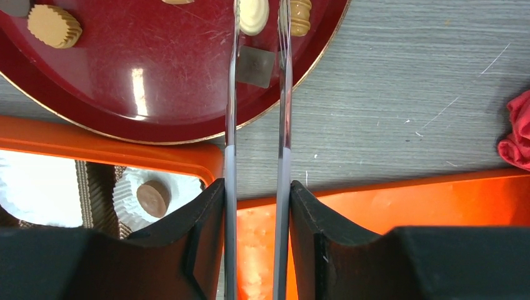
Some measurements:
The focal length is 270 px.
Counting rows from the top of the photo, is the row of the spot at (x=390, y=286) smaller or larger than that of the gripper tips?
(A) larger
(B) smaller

A

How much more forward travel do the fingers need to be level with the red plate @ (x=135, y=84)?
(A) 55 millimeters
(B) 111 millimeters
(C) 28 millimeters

B

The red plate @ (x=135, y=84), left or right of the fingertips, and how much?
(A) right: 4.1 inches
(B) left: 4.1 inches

B

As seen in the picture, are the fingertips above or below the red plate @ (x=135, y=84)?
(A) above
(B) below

B

